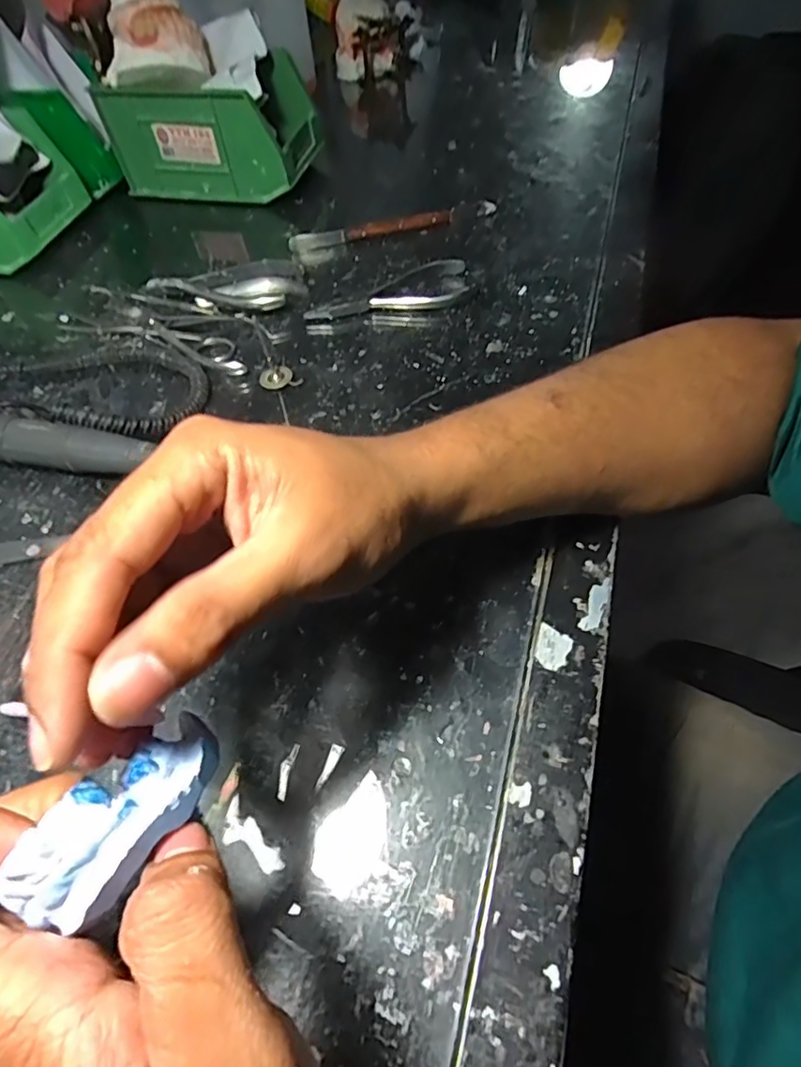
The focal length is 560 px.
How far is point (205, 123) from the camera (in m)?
0.473
